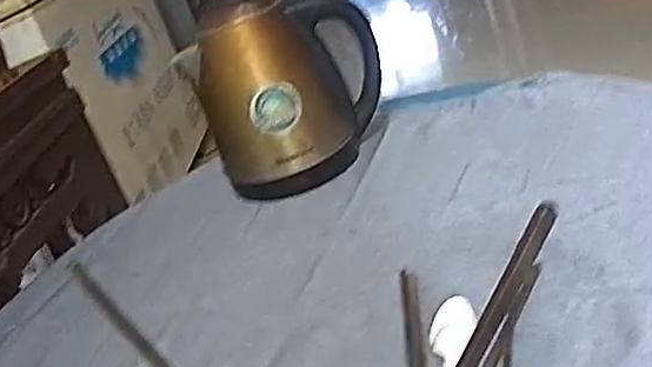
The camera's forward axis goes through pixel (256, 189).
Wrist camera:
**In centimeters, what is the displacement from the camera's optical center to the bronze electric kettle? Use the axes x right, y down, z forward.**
(1.9, -11.0, 75.8)

